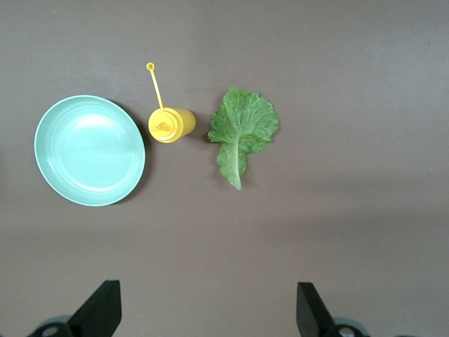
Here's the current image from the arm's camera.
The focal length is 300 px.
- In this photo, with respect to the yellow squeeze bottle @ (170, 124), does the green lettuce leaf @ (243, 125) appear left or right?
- right
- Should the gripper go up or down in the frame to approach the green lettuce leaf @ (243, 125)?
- up
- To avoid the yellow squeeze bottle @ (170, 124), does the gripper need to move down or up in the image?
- down
